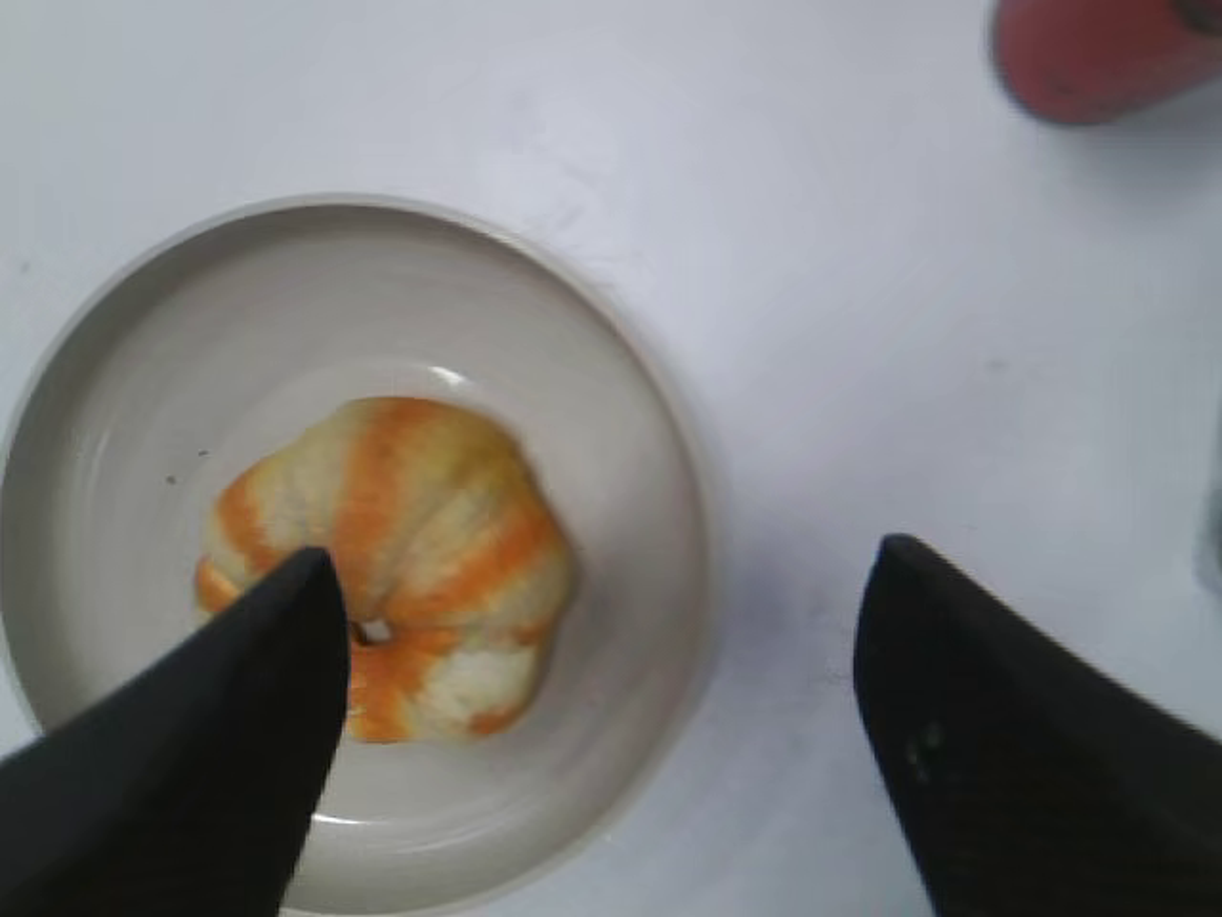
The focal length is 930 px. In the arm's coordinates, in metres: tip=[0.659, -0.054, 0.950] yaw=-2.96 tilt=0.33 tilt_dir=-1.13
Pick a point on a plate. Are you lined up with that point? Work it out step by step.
Plate: pixel (631, 440)
Spot straight below the gripper: (642, 451)
Gap right in the image ~ -0.003 m
Gap up in the image ~ 0.004 m
Image right, in the arm's axes = (cos(yaw), sin(yaw)) = (cos(-2.96), sin(-2.96)) = (-0.984, -0.181)
Image up, in the arm's axes = (-sin(yaw), cos(yaw)) = (0.181, -0.984)
Move = gap right * image right + gap up * image up = -0.003 * (-0.984, -0.181) + 0.004 * (0.181, -0.984) = (0.004, -0.003) m
Target = tip + move = (0.659, -0.054) + (0.004, -0.003) = (0.663, -0.057) m
Length of the move = sqrt(0.004**2 + (-0.003)**2) = 0.005 m
Lined up (within 0.02 m)? 0.005 < 0.02, so yes
